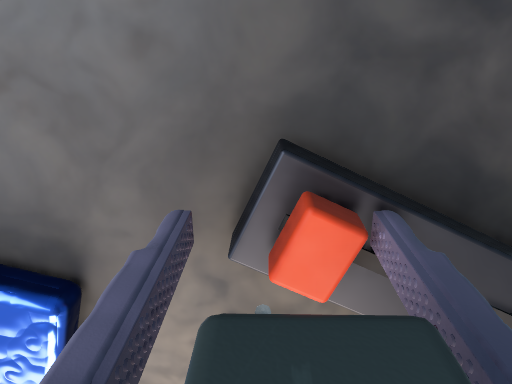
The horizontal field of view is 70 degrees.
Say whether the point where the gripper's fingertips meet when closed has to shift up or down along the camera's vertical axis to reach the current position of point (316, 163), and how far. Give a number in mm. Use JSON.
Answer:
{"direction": "up", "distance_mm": 28}

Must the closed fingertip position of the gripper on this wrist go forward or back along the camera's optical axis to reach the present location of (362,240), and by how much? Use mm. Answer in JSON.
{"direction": "back", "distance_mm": 24}

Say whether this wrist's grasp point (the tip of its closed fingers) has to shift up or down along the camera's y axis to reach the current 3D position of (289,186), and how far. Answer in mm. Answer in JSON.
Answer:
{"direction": "up", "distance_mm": 18}

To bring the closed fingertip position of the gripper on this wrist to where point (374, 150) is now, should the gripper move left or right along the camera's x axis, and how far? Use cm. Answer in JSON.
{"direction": "right", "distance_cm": 4.6}

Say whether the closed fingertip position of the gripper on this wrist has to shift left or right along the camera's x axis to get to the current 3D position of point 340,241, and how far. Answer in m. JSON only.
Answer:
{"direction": "right", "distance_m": 0.021}

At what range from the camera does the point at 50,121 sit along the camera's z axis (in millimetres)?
179

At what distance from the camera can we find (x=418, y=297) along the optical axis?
11.3 centimetres

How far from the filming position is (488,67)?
165 mm

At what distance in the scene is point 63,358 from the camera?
0.273ft

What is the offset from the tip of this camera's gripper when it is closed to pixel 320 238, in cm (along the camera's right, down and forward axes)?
(1.4, 0.2, -2.4)

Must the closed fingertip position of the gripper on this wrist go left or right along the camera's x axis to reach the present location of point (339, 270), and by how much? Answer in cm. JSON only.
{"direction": "right", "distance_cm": 2.2}

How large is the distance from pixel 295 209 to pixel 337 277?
33 millimetres

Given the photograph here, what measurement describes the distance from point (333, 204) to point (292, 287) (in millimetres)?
39

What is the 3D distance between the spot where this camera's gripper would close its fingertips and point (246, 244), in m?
0.019

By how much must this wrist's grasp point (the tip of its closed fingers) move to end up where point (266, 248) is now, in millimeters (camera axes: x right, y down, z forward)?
(-7, 11, 4)

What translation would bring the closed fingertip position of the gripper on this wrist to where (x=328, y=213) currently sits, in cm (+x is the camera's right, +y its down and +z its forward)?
(1.6, -0.8, -2.5)

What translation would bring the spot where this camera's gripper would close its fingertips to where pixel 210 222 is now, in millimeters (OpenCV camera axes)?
(-36, 0, 28)

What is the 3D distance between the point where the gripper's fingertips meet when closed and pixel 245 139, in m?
0.047

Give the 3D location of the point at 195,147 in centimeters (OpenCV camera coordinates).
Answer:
(-3.0, -2.2, 18.2)

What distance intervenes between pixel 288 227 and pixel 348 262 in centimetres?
2.8
